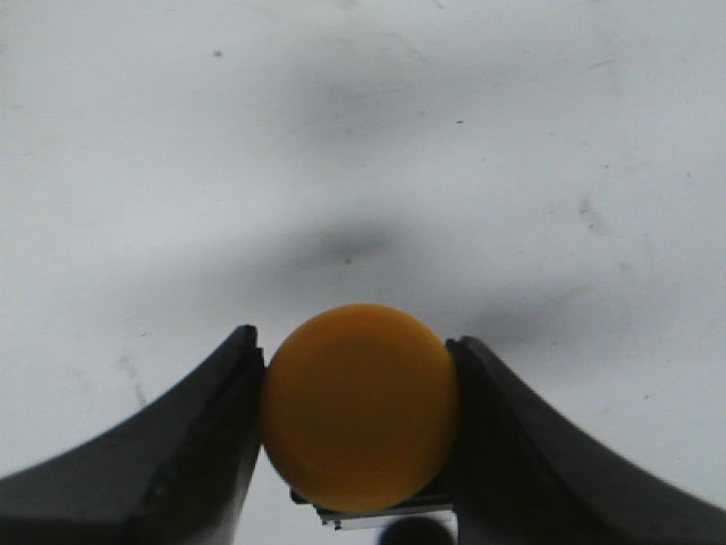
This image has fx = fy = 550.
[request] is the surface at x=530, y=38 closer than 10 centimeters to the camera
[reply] no
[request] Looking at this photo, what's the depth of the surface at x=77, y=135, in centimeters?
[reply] approximately 20 centimeters
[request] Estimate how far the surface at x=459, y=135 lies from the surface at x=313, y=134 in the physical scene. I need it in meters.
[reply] approximately 0.05 meters
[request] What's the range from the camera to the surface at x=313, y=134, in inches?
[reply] approximately 8 inches
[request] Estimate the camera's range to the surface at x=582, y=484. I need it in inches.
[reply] approximately 3 inches
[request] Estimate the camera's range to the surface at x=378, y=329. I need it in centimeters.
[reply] approximately 11 centimeters
